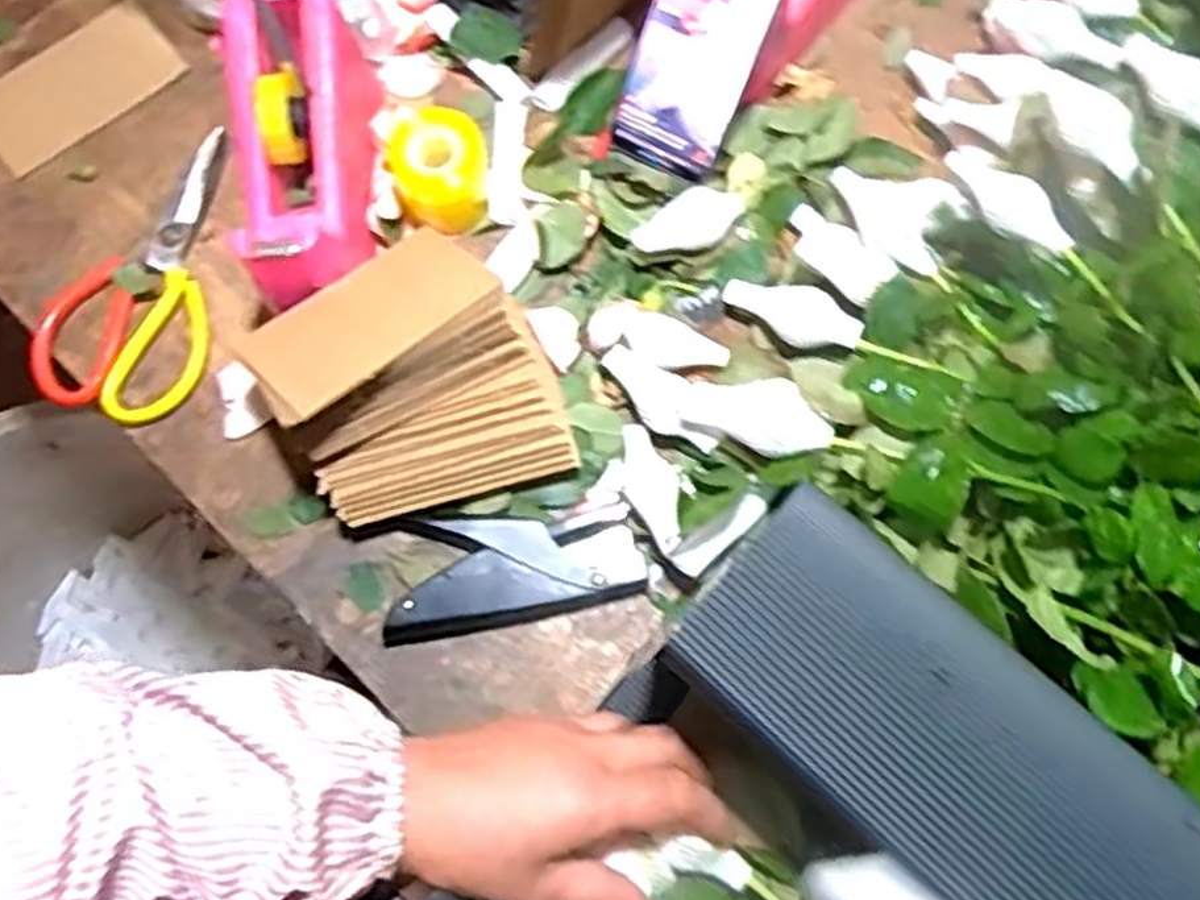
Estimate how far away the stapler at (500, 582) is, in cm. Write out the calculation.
Edge pixels: (411, 590), (647, 588)
True size ~ 13.8 cm
Apparent size = sqrt((647 - 411)**2 + (590 - 588)**2) = 236 px
Focal length ~ 990 px
Depth = focal length * true size / apparent size = 990 * 13.8 / 236 = 57.9 cm
